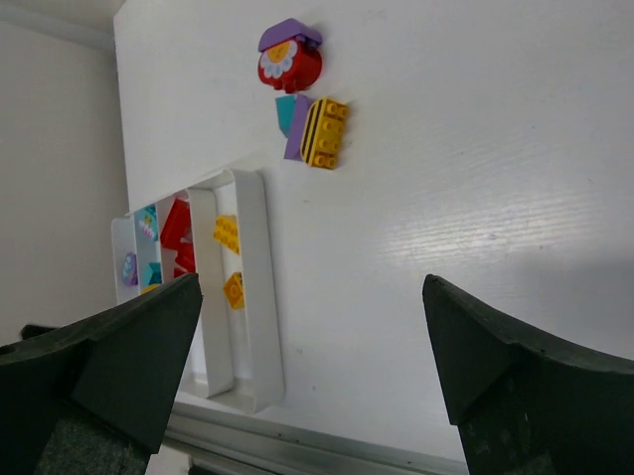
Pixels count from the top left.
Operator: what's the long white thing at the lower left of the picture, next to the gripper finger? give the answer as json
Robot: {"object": "divided tray"}
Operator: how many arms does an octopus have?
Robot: an octopus has eight arms.
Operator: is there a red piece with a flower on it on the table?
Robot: yes, there's a red piece with a flower on it near the top.
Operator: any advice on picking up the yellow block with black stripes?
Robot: grip its sides gently
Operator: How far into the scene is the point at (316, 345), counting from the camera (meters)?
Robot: ~0.403 m.
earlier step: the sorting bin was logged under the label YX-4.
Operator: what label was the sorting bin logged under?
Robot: the sorting bin was logged under YX-4.
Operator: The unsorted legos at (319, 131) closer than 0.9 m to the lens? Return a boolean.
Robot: True
